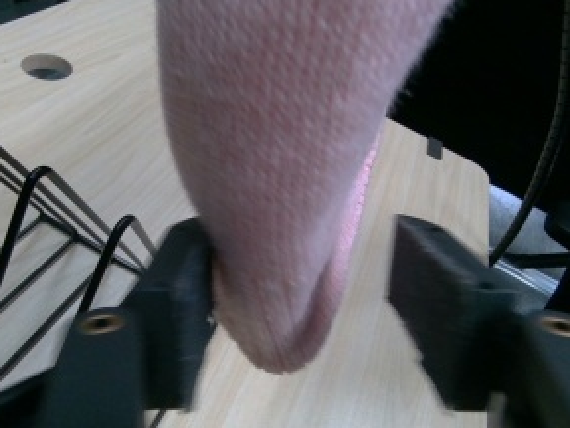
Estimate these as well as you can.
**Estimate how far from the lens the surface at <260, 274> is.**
I'd estimate 3.5 inches.

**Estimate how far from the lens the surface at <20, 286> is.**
I'd estimate 11.0 inches.

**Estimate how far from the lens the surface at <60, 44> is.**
I'd estimate 19.0 inches.

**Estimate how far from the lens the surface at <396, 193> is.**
I'd estimate 20.3 inches.

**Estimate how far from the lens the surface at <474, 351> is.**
I'd estimate 3.1 inches.

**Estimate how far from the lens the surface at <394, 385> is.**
I'd estimate 13.3 inches.

